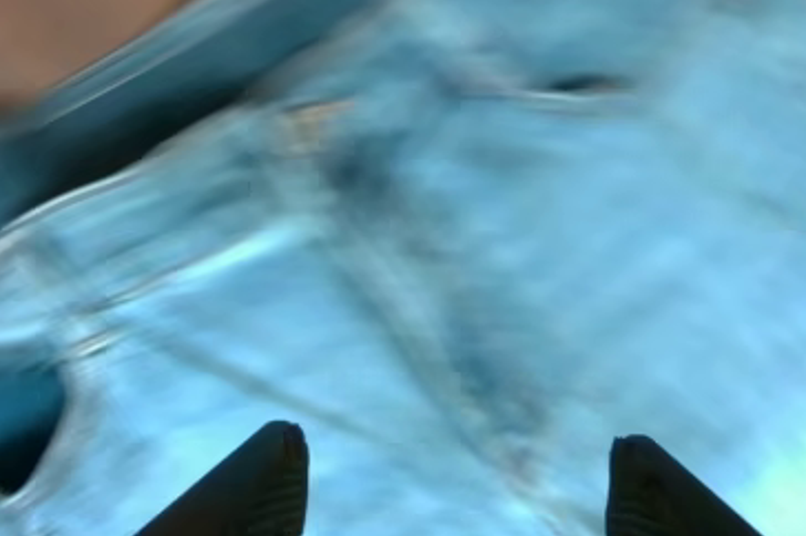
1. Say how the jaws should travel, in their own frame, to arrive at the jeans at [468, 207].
0.2 cm right, 5.8 cm down, 19.3 cm forward.
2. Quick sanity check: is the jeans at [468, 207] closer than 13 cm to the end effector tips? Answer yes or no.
No.
